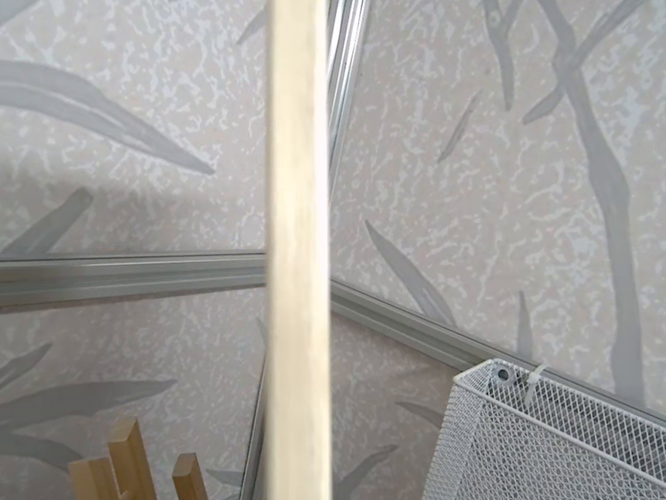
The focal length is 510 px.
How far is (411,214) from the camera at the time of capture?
1.868ft

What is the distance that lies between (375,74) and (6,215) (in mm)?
403

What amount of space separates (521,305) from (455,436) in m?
0.146

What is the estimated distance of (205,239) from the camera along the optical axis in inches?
21.47

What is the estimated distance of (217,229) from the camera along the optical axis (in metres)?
0.553

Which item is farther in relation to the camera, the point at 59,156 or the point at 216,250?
the point at 216,250

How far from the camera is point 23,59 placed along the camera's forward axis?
14.47 inches

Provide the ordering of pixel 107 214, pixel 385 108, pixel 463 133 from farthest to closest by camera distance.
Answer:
pixel 385 108 → pixel 463 133 → pixel 107 214

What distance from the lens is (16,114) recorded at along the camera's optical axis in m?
0.372

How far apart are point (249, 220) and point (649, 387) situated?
416 millimetres

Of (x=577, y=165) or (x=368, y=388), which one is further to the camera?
(x=368, y=388)

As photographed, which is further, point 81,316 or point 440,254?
point 440,254

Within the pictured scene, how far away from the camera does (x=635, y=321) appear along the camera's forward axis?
17.57 inches

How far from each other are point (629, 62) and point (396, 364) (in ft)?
1.142

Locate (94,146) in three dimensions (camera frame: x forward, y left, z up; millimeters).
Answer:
(425, 205, 82)

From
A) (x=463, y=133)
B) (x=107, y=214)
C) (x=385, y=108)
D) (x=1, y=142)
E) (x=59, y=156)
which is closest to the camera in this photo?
(x=1, y=142)

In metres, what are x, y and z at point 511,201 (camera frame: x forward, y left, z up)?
(0.507, -0.171, 0.042)

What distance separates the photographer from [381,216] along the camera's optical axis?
1.942 ft

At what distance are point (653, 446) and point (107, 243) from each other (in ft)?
1.591

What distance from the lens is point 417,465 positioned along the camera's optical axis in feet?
1.869

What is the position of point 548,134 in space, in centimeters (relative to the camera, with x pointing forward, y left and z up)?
(48.7, -19.6, 9.8)

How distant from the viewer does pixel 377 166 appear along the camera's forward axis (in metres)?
0.594

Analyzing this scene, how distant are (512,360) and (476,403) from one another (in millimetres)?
84
